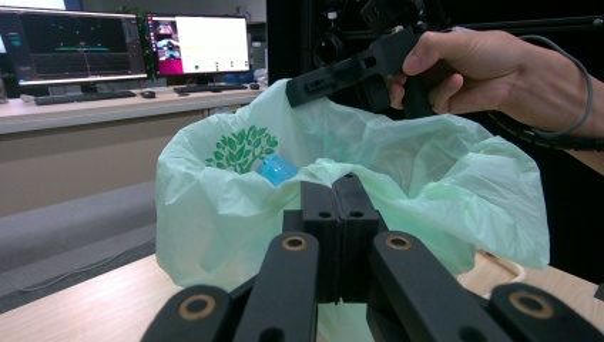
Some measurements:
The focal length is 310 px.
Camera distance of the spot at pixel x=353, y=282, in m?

0.086 m.

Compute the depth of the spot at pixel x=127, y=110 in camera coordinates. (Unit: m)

1.477 m.

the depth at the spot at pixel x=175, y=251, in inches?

6.5 in.

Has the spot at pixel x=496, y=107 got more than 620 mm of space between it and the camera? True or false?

False.

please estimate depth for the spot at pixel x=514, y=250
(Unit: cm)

12.0 cm.

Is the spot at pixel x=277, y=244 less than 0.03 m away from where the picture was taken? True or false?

False.

